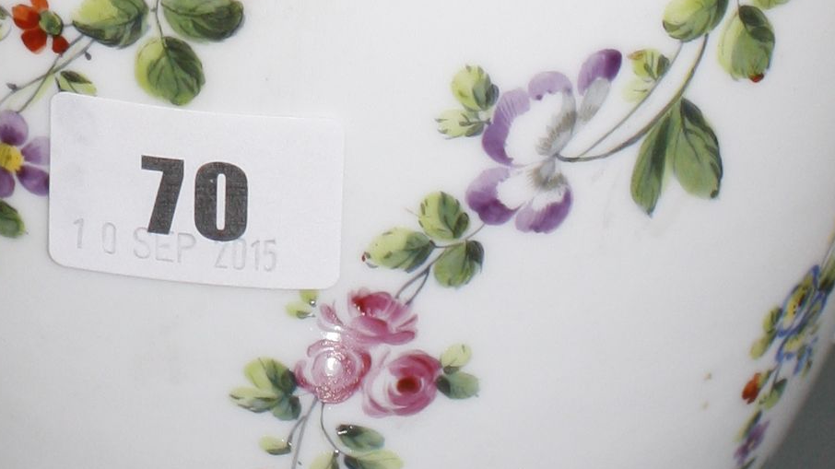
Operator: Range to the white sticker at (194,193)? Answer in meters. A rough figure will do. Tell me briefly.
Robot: The white sticker at (194,193) appears at a camera distance of 0.69 m.
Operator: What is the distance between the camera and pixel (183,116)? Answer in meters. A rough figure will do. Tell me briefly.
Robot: In this image, the depth of pixel (183,116) is roughly 0.68 m.
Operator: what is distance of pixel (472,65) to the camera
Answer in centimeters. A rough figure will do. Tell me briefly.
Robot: Pixel (472,65) is at a depth of 68 cm.
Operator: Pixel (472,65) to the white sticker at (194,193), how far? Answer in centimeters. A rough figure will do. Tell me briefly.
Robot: The estimated distance from the white sticker at (194,193) to pixel (472,65) is 4 cm.
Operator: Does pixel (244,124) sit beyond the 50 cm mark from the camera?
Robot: Yep.
